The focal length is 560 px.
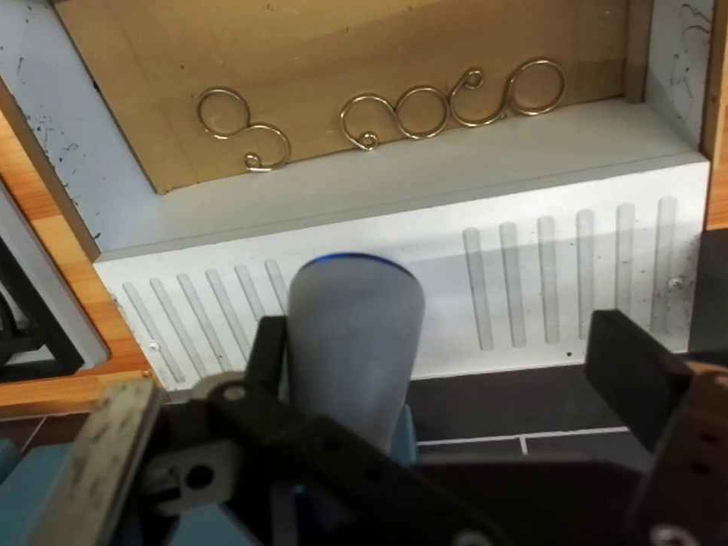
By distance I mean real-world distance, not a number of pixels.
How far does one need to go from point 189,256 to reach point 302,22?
15.4 centimetres

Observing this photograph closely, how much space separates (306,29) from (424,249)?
0.501 feet

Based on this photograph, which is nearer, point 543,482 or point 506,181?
point 543,482

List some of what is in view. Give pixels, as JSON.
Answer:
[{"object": "faucet", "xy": [354, 334]}]

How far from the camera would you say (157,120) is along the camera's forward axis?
1.226 ft

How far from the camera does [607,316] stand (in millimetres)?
152

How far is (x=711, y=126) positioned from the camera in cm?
25.7

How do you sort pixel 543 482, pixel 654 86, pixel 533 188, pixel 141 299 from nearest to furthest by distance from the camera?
1. pixel 543 482
2. pixel 533 188
3. pixel 654 86
4. pixel 141 299

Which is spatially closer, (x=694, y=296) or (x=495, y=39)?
(x=694, y=296)

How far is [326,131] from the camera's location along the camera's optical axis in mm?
371

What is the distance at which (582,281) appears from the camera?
30.0 cm

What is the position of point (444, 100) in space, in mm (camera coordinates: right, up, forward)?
(50, 108, 349)

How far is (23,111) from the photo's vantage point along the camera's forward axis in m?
0.31

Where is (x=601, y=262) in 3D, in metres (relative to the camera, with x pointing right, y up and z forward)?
(0.123, 0.006, 0.292)

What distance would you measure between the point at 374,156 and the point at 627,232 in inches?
6.24

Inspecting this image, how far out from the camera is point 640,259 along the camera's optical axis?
0.29 meters

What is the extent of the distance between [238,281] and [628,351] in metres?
0.23

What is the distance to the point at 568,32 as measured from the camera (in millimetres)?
324
